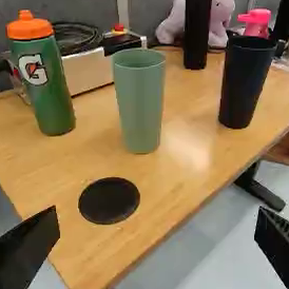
the black disc at column 110, row 200 vs the pink bottle at column 254, row 21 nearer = The black disc
the black cup at column 244, row 81 measured length = 0.180 metres
the black cup at column 244, row 81 span across = 0.073 metres
the black disc at column 110, row 200_width = 0.091 metres
Euclidean the black cup at column 244, row 81–the tabletop at column 175, row 172 = 0.212 metres
farther item, the green bottle at column 45, row 81 vs the black bottle at column 198, row 20 = The black bottle
